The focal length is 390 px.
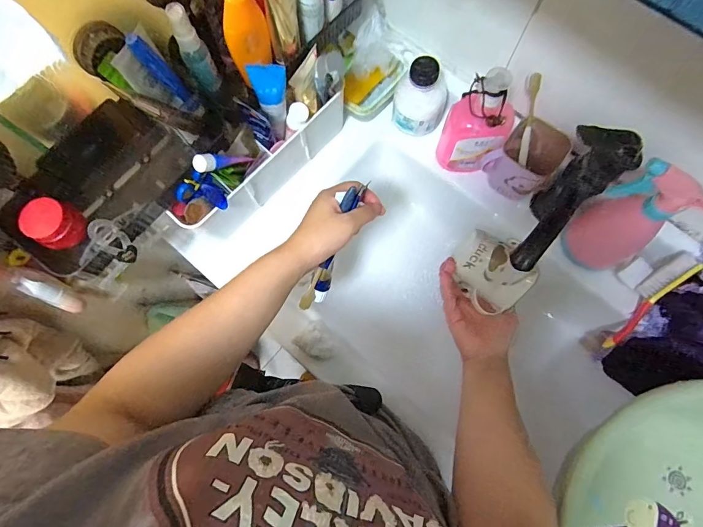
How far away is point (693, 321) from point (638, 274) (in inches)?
3.31

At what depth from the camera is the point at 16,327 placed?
498mm

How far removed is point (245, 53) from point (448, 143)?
0.980ft

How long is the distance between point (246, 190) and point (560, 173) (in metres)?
0.424

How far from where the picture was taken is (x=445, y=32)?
586 millimetres

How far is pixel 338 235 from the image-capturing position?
0.424m

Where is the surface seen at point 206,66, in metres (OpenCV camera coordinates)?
(-0.173, -0.235, 0.471)

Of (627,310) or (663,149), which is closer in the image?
(663,149)

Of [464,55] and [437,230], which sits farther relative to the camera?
[437,230]

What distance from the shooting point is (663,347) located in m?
0.539

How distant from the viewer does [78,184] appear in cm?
49.2

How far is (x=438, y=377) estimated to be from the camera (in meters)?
0.668

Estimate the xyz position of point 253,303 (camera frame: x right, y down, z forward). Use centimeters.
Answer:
(-9.5, 3.9, 38.2)

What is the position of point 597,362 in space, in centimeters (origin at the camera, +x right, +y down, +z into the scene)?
(37.9, 15.3, 60.8)

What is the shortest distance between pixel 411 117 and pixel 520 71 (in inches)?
6.22

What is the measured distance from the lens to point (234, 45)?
443mm

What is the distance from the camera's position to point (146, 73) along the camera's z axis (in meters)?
0.420

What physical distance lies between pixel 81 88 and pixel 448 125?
45.3 centimetres

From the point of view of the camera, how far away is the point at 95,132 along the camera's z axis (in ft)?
1.563

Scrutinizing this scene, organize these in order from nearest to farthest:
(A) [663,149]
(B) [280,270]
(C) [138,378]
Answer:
1. (C) [138,378]
2. (B) [280,270]
3. (A) [663,149]

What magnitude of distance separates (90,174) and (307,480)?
1.512ft

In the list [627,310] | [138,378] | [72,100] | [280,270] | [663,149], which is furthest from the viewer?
[627,310]

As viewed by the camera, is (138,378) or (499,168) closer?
(138,378)
